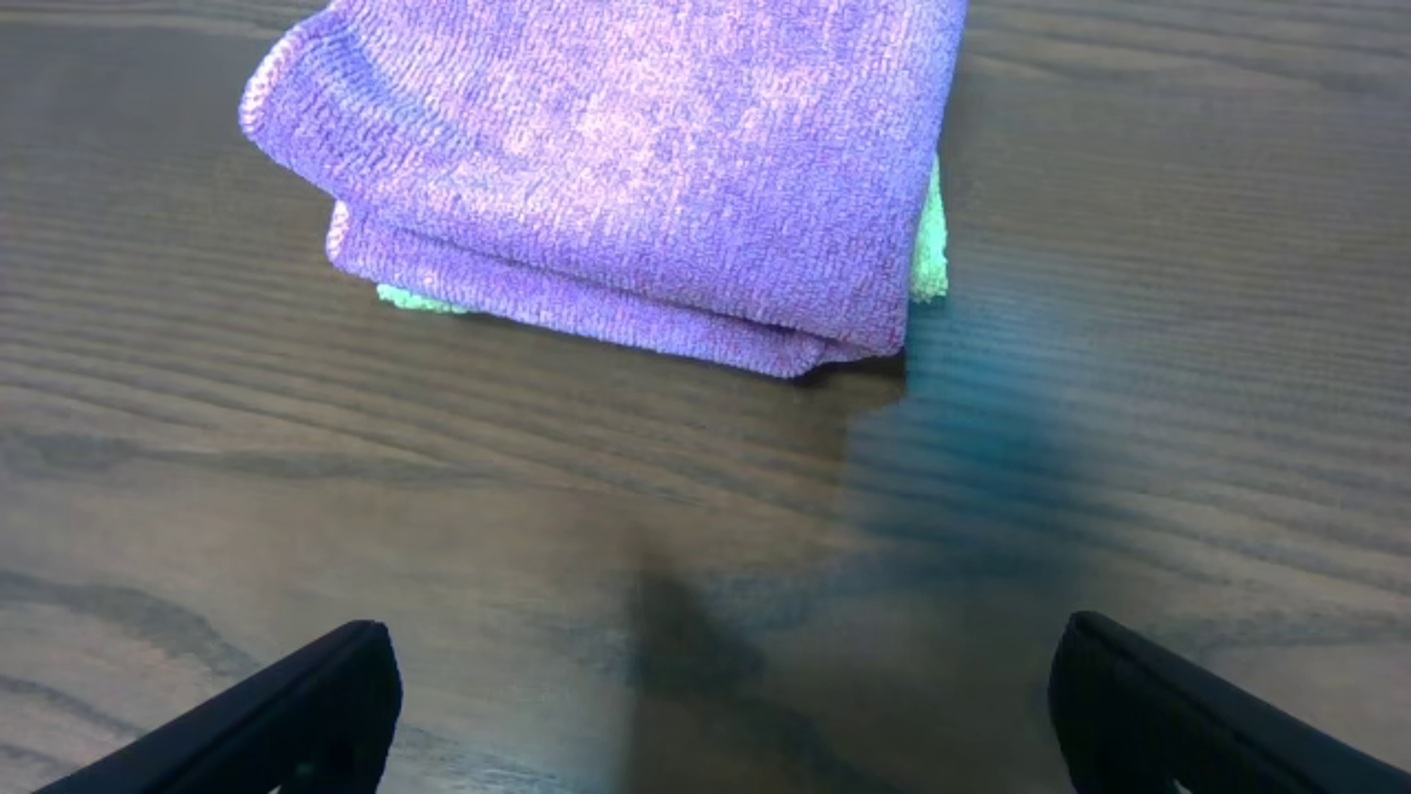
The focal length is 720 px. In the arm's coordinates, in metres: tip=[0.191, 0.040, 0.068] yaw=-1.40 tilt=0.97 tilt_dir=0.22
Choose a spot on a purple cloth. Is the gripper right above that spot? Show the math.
Purple cloth: pixel (625, 173)
Going straight down, the gripper lands at: (730, 715)
Gap right in the image ≈ -0.019 m
Gap up in the image ≈ 0.102 m
Image right, in the arm's axes = (cos(yaw), sin(yaw)) = (cos(-1.40), sin(-1.40)) = (0.170, -0.985)
Image up, in the arm's axes = (-sin(yaw), cos(yaw)) = (0.985, 0.170)
Move = gap right × image right + gap up × image up = -0.019 × (0.170, -0.985) + 0.102 × (0.985, 0.170) = (0.097, 0.036) m
Goal = tip + move = (0.191, 0.040) + (0.097, 0.036) = (0.288, 0.076) m
Distance to move = √(0.097² + 0.036²) = 0.103 m
Lined up (within 0.02 m)? 0.103 ≥ 0.02, so no
